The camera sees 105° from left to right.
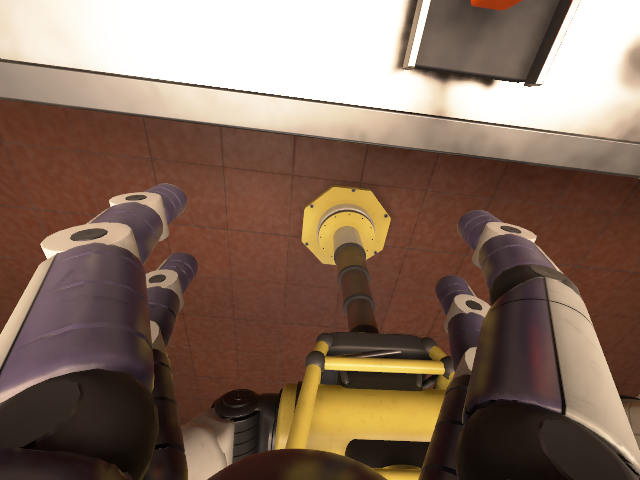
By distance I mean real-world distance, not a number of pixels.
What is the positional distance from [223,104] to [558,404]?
409 mm

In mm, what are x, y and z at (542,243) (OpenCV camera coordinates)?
(1542, 24, 1707)

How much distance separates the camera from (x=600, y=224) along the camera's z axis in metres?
1.634

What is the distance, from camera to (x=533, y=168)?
1.468 m

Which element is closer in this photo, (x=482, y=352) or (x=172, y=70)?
(x=482, y=352)

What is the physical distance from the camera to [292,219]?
1.641 m

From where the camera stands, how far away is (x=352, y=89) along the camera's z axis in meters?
0.357

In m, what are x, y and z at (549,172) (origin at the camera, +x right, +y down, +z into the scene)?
(1.377, -0.405, 1.478)

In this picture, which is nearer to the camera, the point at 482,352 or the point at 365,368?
the point at 482,352

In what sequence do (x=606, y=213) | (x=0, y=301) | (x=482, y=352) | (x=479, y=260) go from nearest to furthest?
(x=482, y=352) < (x=479, y=260) < (x=606, y=213) < (x=0, y=301)

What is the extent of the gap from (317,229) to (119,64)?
124.0 cm

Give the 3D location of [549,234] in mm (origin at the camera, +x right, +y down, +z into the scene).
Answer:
(1559, -37, 1673)

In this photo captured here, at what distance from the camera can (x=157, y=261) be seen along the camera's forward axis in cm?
181.2

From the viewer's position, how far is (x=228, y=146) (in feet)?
4.683

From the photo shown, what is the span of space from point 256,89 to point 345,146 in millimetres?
1135

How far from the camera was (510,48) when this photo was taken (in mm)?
302

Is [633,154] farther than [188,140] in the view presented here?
No

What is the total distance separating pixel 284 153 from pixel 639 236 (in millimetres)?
2438

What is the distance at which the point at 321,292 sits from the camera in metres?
1.934

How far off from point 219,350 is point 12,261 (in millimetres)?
1663

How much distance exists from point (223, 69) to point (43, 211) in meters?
2.130

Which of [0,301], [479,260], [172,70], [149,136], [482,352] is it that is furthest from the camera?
[0,301]

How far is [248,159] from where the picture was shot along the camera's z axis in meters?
1.461
